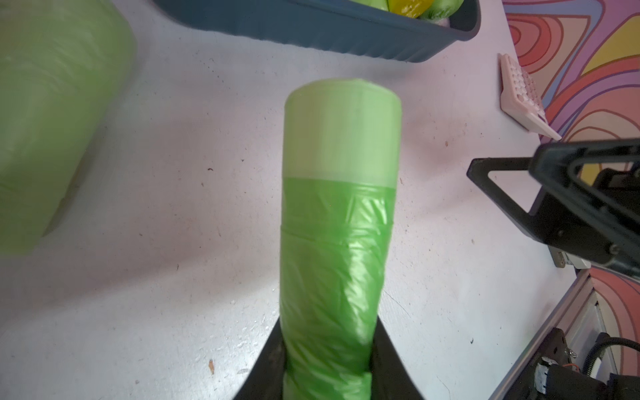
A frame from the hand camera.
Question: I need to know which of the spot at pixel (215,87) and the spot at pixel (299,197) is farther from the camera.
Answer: spot at pixel (215,87)

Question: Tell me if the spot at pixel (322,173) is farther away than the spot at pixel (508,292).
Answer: Nope

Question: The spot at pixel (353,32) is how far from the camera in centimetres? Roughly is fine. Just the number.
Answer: 20

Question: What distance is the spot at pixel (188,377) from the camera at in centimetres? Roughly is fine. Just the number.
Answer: 15

